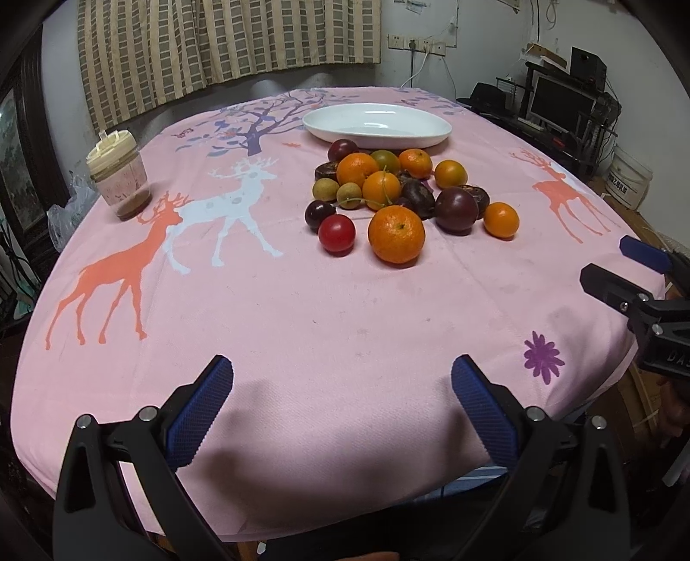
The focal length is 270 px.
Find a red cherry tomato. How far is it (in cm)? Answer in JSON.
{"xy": [336, 230], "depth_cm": 20.0}
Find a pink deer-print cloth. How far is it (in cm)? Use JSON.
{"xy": [341, 417], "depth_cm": 12.6}
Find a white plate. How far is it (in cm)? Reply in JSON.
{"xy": [374, 125], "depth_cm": 43.7}
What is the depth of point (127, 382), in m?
0.134
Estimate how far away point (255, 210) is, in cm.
26.1
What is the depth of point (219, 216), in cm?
25.6
